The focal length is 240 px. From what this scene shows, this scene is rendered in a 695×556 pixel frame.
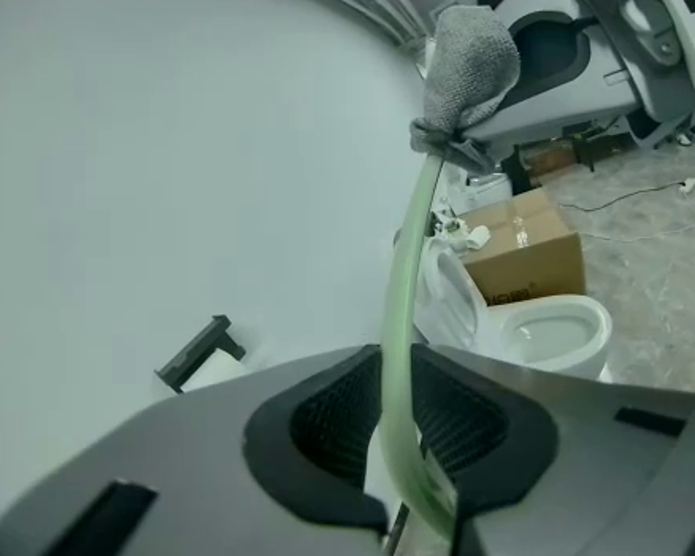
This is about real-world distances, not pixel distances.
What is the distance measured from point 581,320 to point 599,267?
2.550 ft

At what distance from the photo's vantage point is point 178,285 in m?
0.494

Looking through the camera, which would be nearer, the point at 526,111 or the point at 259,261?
the point at 526,111

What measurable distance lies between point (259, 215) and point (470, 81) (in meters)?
0.665

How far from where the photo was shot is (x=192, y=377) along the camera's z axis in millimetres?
409

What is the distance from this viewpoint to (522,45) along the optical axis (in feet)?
0.249

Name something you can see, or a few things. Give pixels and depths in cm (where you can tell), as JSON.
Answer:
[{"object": "white glazed toilet", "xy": [557, 339], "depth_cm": 74.3}, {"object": "white wall", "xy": [121, 142]}, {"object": "toilet brush", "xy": [399, 335], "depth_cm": 11.2}, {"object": "brown cardboard box", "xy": [527, 264], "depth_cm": 79.4}]

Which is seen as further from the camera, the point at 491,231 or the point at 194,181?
the point at 491,231

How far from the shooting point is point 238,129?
637 mm

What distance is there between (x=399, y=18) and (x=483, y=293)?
2944 mm

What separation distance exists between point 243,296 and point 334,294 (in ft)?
0.986

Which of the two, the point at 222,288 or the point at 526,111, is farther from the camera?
the point at 222,288

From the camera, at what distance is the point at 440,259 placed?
834 millimetres

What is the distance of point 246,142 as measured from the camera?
2.150ft

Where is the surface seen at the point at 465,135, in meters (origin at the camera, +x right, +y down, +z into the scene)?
(0.068, -0.083, 0.114)

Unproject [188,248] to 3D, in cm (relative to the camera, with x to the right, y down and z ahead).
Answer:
(-36.9, -5.5, 51.8)

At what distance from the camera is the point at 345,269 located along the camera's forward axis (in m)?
0.865

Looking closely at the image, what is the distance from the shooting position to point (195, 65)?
52.5 cm
